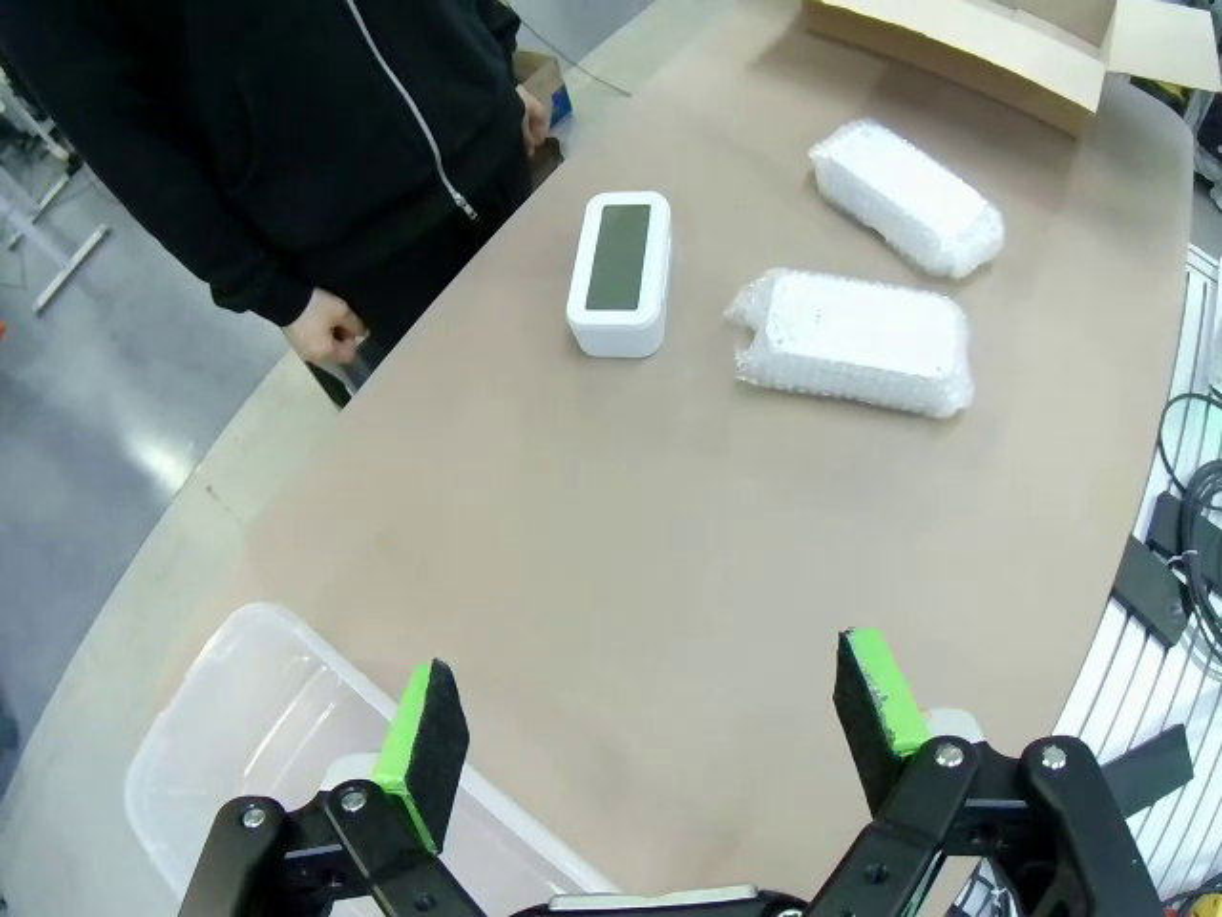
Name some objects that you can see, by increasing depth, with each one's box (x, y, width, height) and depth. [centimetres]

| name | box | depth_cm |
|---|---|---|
| clear plastic bin | [124, 604, 491, 313] | 44.4 |
| bubble wrapped package | [727, 269, 247, 149] | 46.2 |
| bubble wrapped package | [810, 120, 194, 159] | 48.2 |
| white digital device | [567, 191, 105, 166] | 51.0 |
| black cable | [1178, 458, 44, 201] | 53.6 |
| cardboard box | [514, 50, 59, 76] | 173.9 |

